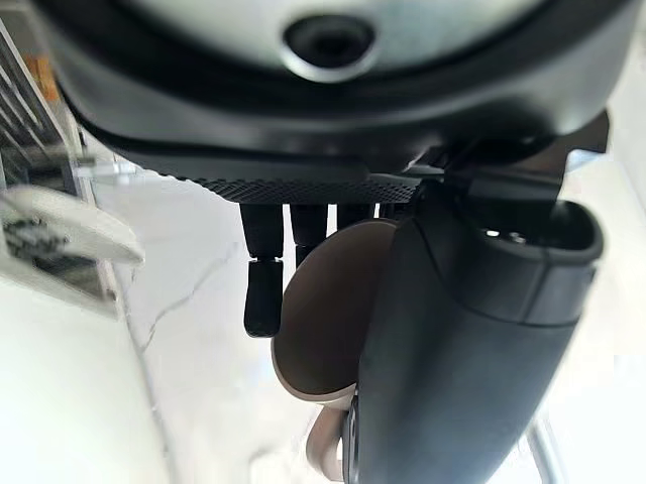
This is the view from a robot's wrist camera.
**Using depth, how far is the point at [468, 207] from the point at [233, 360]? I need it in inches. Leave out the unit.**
29.5

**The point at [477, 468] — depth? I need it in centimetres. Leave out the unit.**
6.7

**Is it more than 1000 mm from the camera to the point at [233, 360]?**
No.

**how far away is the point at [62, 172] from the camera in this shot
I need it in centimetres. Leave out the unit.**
52.0

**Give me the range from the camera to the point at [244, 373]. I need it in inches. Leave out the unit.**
27.9

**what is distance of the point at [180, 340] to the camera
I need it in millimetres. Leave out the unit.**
670

